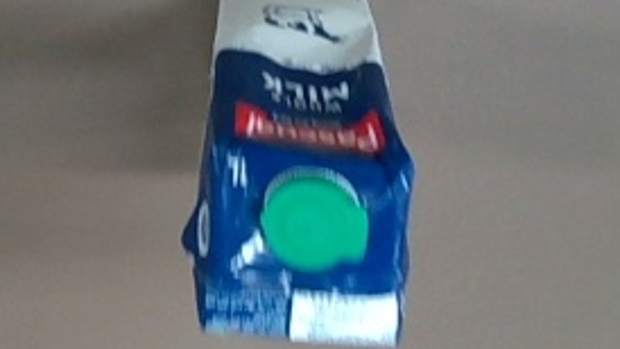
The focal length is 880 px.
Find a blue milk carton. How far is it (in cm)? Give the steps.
Location: (297, 241)
Endpoints: (205, 151), (413, 165)
Size in the image = √((413 - 205)² + (165 - 151)²) = 208 px
True size ≈ 7.2 cm
Depth = focal length · true size / size in the image = 880 · 7.2 / 208 = 30.5 cm
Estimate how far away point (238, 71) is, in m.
0.356
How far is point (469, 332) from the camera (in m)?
0.553
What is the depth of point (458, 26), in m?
0.475
